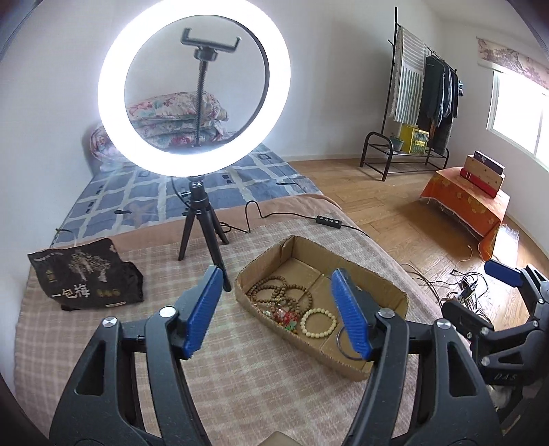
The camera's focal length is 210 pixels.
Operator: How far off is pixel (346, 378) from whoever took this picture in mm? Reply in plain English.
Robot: 239 mm or so.
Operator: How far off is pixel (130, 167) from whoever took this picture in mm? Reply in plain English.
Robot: Roughly 881 mm.
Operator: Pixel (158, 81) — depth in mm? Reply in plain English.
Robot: The camera is 1055 mm from pixel (158, 81).
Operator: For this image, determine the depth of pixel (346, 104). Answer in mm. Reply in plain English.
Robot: Somewhere near 1746 mm.
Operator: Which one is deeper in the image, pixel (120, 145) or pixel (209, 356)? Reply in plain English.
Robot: Pixel (209, 356) is more distant.
